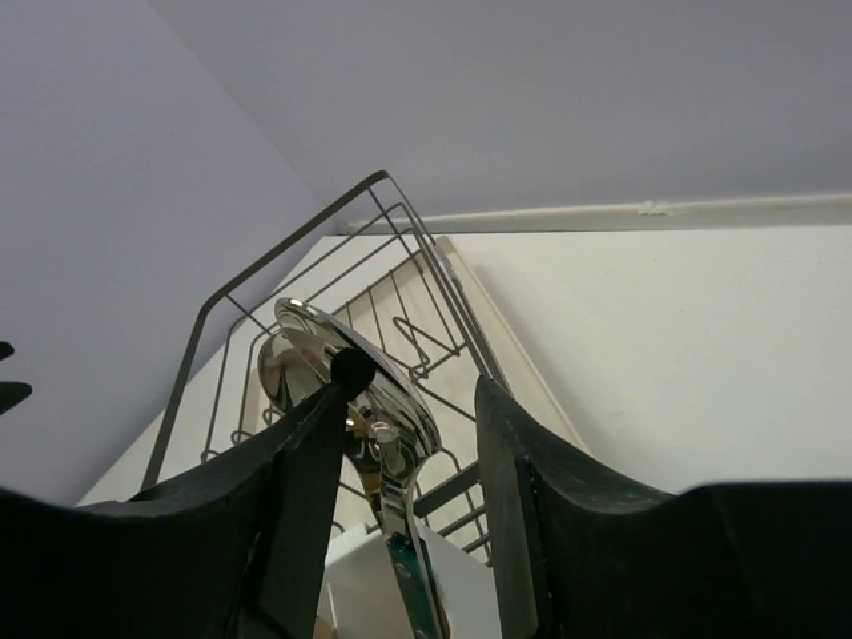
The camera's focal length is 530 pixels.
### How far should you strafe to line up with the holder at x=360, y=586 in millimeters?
23 to the left

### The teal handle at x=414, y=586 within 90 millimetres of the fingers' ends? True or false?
true

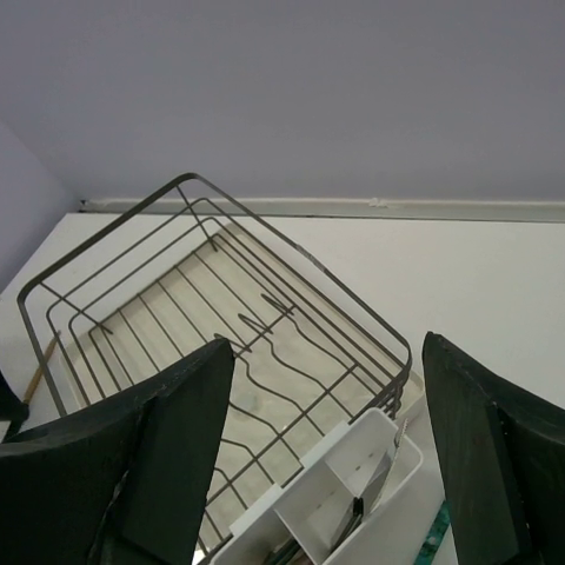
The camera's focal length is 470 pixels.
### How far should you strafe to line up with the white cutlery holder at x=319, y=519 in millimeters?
15 to the left

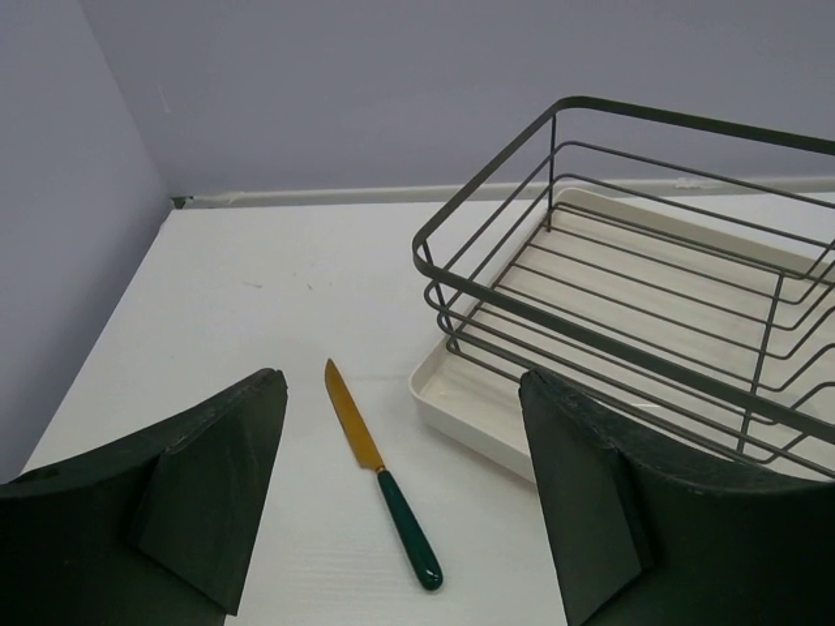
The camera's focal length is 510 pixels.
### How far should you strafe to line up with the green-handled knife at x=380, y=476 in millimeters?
21 to the left

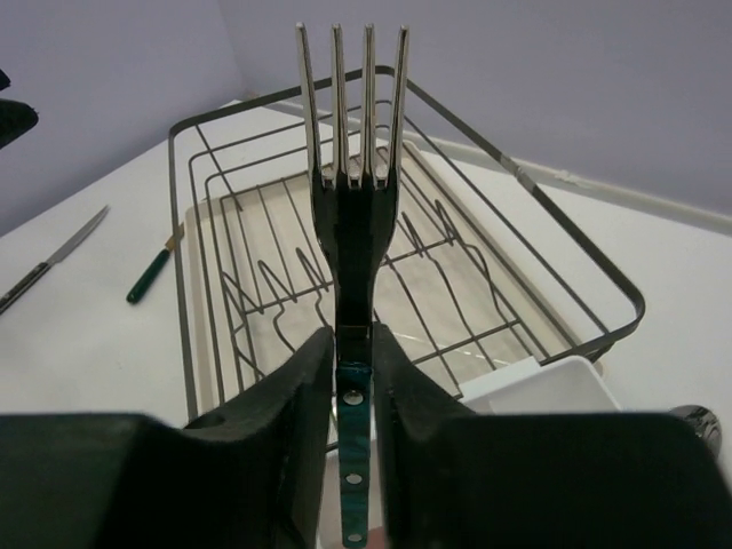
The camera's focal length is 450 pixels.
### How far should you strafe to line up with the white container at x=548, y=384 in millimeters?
94 to the right

